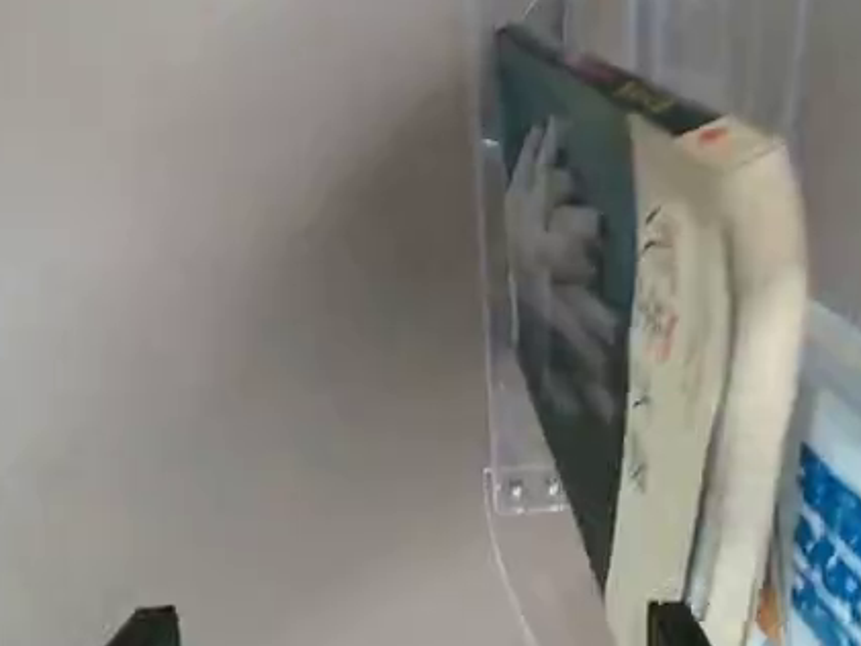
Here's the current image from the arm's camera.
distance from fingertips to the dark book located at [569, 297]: 14 centimeters
